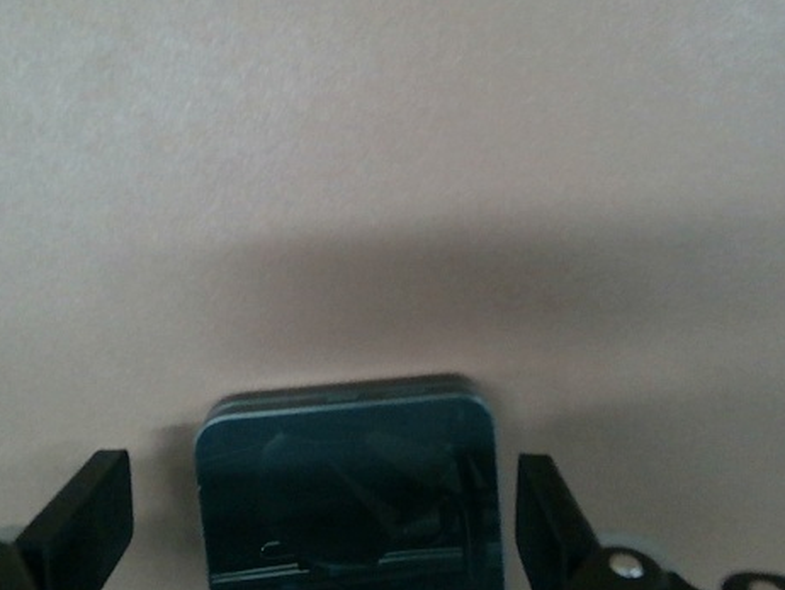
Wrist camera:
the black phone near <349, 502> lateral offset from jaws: 0.5 centimeters to the right
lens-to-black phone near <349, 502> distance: 15.5 centimeters
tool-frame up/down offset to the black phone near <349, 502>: 0.4 centimeters down
